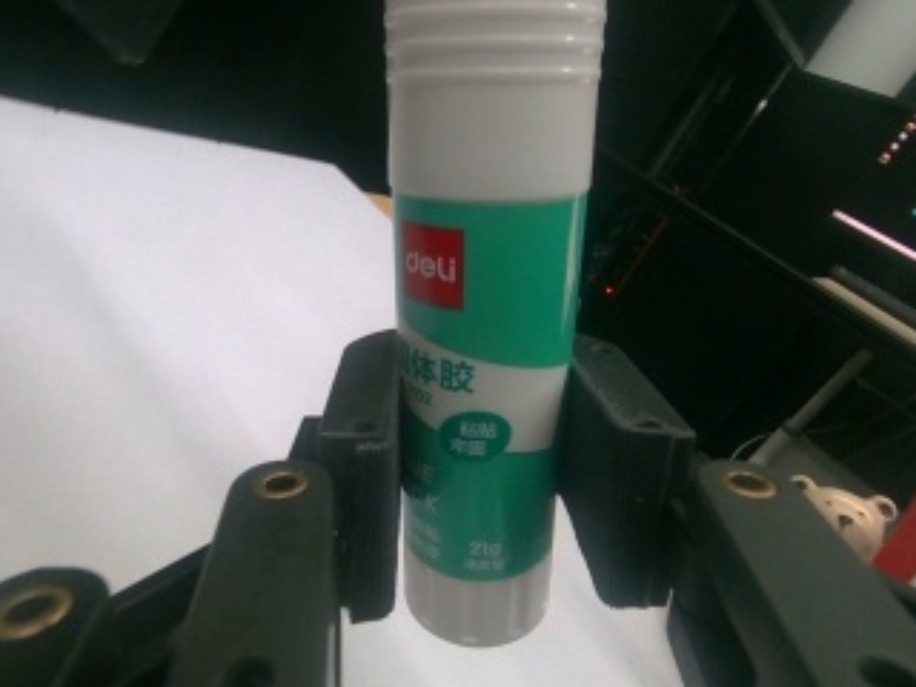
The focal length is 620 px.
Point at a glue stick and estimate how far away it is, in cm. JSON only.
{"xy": [493, 64], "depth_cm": 6.9}
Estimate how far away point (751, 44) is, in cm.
166.5
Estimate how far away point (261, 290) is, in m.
0.36
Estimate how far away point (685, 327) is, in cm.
180.4
